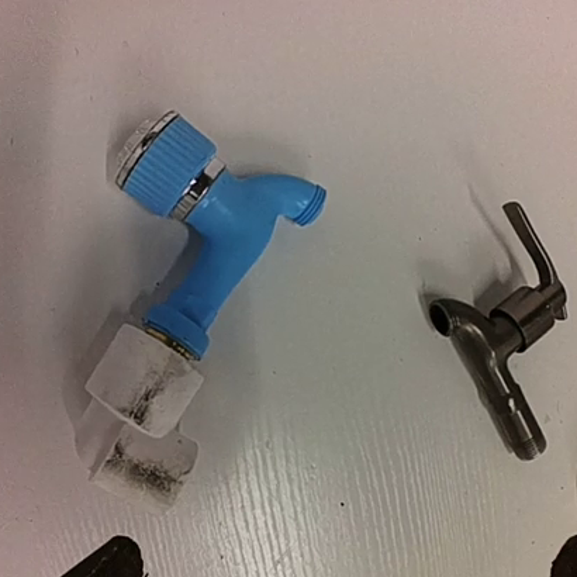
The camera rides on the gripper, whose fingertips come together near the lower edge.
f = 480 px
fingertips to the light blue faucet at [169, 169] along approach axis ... 4 inches
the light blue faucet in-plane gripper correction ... 3 inches to the left and 3 inches up
